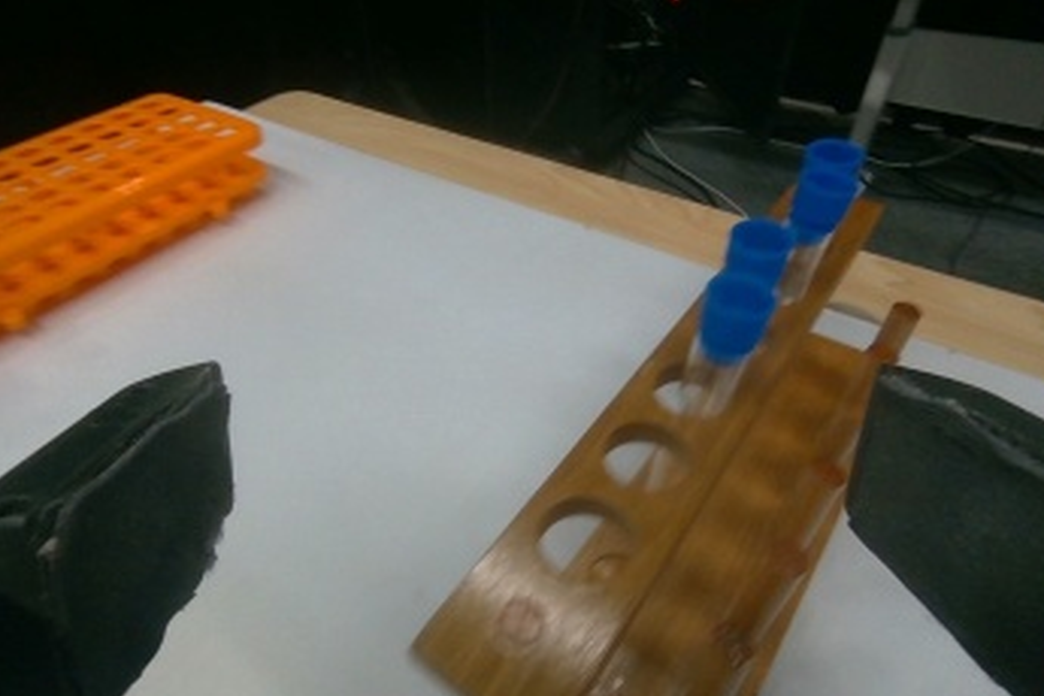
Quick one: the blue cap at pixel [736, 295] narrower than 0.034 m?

Yep

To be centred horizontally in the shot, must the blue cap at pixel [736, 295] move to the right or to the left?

Left

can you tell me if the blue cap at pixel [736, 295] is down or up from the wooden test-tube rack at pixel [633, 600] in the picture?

Up

